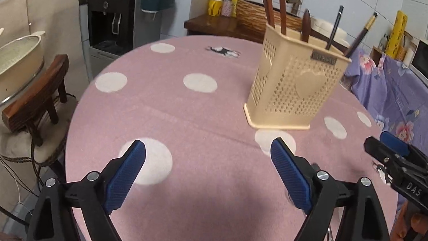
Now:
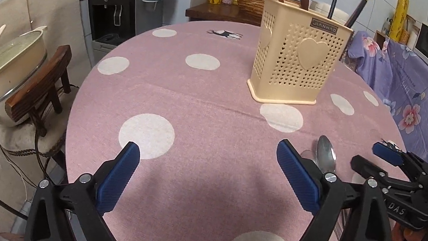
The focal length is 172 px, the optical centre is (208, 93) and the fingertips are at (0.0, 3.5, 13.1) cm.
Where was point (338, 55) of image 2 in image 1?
[334, 84]
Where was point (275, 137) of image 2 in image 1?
[268, 165]
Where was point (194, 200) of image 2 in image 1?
[191, 224]
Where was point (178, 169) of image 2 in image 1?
[176, 195]
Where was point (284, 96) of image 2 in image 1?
[279, 123]
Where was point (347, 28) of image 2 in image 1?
[346, 58]
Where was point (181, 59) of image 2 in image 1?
[179, 79]
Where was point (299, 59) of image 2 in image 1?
[296, 90]
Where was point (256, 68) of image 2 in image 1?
[253, 94]
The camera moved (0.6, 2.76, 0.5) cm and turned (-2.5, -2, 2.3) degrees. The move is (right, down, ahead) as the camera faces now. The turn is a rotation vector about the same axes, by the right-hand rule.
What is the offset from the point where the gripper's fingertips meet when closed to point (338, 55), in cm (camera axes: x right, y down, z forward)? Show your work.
Same point in image 1: (334, 84)
Lens distortion: too large to triangulate
Depth by eye ≈ 21.0 cm
Right of the camera ≈ 20.5 cm
Down from the camera ≈ -5.9 cm
Offset = (right, down, depth) - fingertips = (20.5, -5.9, 21.0) - (0.0, 3.5, 13.1) = (20.5, -9.4, 7.9) cm
Is that point where the fingertips would close? no
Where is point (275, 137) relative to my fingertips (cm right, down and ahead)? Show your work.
Same point in image 1: (268, 165)
Lens distortion: too large to triangulate
Depth by eye ≈ 21.1 cm
Right of the camera ≈ 9.0 cm
Down from the camera ≈ 5.9 cm
Offset = (right, down, depth) - fingertips = (9.0, 5.9, 21.1) - (0.0, 3.5, 13.1) = (9.0, 2.4, 8.0) cm
Is that point where the fingertips would close? no
